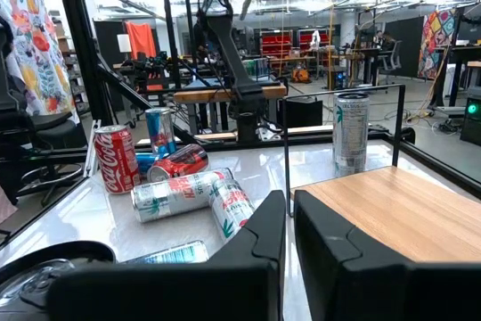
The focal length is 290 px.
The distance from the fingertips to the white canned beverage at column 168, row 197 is 34 centimetres.
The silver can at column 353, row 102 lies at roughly 49 centimetres from the camera.
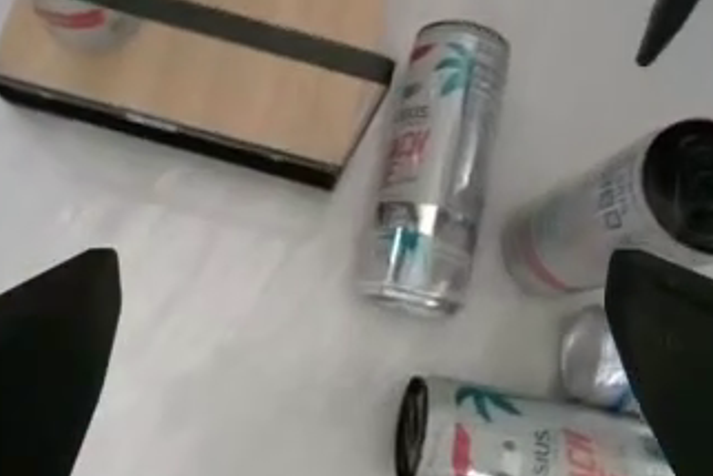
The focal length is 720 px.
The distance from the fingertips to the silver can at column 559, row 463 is 28 centimetres.
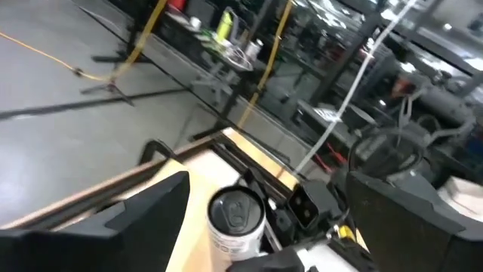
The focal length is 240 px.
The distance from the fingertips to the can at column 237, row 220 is 13 centimetres.
